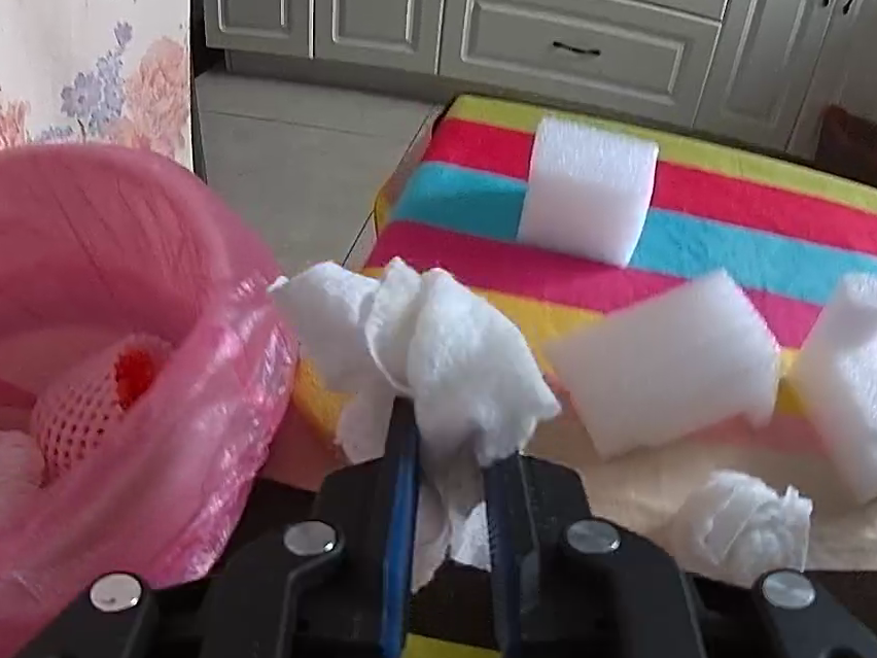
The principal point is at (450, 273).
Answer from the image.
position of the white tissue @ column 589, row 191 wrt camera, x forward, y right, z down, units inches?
12.6, 2.8, -1.4
